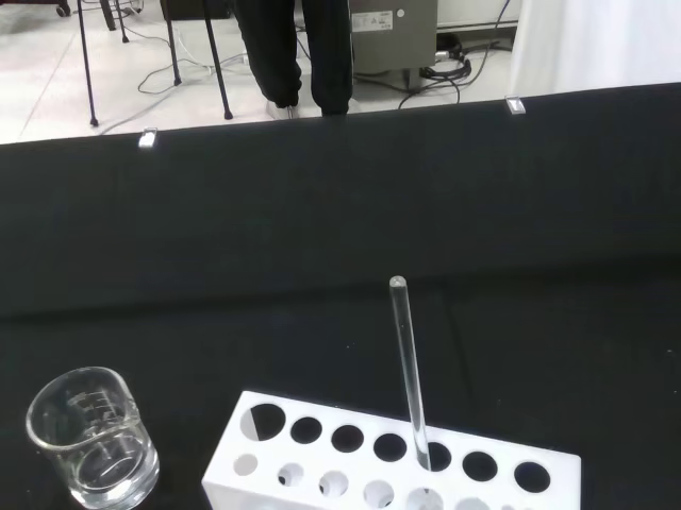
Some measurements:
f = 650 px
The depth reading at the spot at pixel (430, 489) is 398 mm.
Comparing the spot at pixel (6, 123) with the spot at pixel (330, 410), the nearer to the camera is the spot at pixel (330, 410).
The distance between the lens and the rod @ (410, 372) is 347 mm.
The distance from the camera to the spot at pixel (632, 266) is 643 mm.
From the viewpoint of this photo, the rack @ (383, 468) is 408 mm away.
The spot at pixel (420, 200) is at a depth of 740 mm.
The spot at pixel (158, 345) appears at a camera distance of 606 mm.
